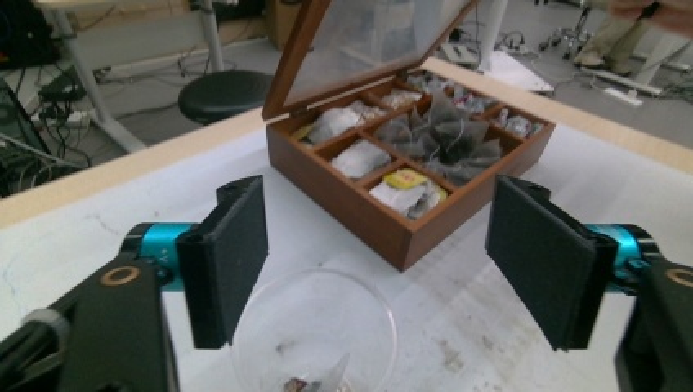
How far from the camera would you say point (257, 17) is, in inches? 101.0 in
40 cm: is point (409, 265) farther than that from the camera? No
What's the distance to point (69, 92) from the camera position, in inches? 67.2 in
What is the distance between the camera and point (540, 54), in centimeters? 275.5 cm
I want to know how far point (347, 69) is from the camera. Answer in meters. 0.367 m
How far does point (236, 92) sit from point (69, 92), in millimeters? 1244 mm
